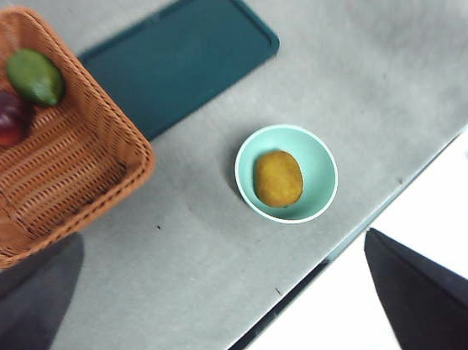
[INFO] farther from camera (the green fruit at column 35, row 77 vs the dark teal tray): The dark teal tray
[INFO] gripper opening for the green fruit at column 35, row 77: 2.1 inches
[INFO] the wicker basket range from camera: 17.8 inches
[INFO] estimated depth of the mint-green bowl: 18.6 inches
